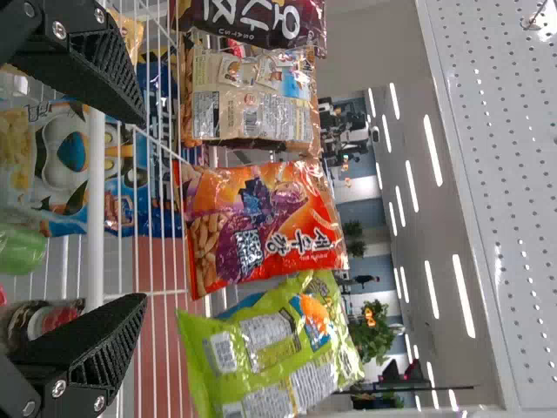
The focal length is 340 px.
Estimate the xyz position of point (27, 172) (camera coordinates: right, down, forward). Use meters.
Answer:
(-0.340, -0.046, 0.453)

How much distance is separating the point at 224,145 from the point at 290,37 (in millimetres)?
209

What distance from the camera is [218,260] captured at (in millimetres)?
406

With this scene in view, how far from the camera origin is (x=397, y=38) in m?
1.93

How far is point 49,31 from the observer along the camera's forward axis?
99 mm

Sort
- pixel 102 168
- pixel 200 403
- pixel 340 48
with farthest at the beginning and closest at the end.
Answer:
pixel 340 48, pixel 200 403, pixel 102 168

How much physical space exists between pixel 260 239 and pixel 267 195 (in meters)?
0.06

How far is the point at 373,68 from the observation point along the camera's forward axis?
7.014ft

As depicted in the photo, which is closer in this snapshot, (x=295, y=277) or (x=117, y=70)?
(x=117, y=70)

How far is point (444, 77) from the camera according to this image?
1.550ft

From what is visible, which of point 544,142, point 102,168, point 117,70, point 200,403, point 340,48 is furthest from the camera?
point 340,48

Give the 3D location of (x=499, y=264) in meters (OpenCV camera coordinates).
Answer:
(0.263, 0.070, 0.413)

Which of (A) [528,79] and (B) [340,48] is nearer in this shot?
(A) [528,79]

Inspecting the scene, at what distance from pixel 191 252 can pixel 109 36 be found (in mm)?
313

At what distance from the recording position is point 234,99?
45.2 centimetres

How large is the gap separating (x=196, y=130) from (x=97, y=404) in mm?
368

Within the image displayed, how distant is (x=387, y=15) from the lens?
1802 mm

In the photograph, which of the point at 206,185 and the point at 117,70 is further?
the point at 206,185

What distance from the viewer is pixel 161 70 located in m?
0.51

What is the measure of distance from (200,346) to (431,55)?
19.18 inches

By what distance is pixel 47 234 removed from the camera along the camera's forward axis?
479 mm

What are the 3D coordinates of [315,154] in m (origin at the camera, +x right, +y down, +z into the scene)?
(0.049, -0.078, 0.510)

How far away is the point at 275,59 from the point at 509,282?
413 millimetres
